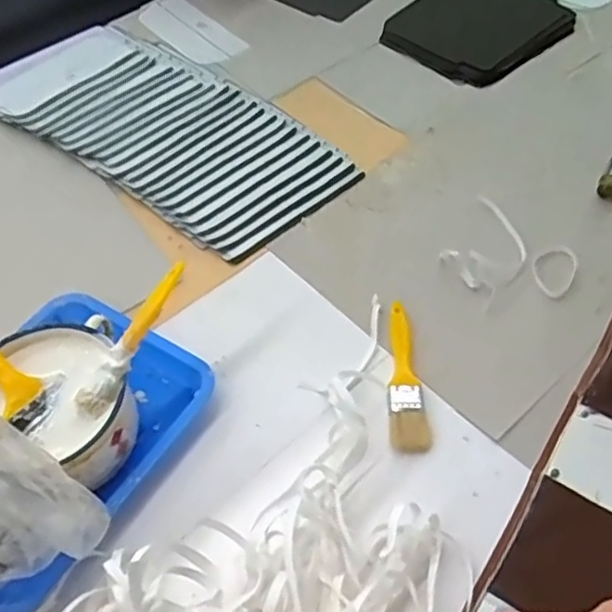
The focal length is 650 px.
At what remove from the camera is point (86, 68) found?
1.03 metres

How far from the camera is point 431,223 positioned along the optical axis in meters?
0.80

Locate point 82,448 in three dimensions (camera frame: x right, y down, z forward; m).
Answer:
(-0.193, 0.123, 0.568)

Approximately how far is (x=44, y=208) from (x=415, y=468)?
57.2 centimetres

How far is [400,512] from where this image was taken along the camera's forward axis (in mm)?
546

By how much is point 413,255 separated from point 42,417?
0.44m

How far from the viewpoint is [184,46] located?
1.10 m

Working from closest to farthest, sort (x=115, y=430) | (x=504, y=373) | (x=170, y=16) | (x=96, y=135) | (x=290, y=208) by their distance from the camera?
(x=115, y=430) → (x=504, y=373) → (x=290, y=208) → (x=96, y=135) → (x=170, y=16)

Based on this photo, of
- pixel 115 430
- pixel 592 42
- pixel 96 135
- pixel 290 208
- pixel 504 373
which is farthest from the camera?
pixel 592 42

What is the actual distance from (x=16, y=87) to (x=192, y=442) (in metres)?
0.70

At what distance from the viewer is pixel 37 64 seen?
1.05 meters

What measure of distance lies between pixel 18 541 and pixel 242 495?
7.64 inches

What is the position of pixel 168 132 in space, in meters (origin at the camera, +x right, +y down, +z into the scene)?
(-0.205, -0.258, 0.957)

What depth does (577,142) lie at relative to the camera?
0.99 metres

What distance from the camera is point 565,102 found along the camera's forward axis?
99.4 cm

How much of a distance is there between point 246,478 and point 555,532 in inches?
11.13

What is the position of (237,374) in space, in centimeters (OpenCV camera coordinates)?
(-7.3, 7.3, 70.0)

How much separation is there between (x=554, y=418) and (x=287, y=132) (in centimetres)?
54.0

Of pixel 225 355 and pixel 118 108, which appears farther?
pixel 118 108

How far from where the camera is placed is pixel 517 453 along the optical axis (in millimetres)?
624

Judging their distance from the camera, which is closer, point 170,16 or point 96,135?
point 96,135

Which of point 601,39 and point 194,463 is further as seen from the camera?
point 601,39

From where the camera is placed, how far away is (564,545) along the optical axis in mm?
568
